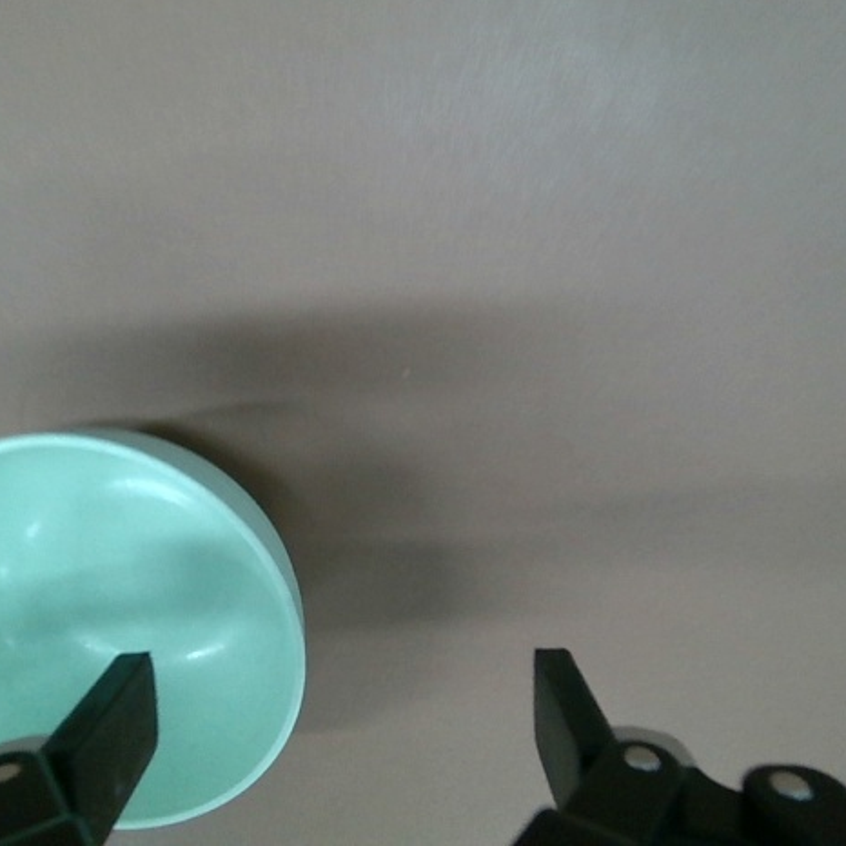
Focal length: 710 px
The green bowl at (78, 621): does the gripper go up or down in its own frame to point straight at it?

down

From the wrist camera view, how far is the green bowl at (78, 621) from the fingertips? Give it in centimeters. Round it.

14 cm

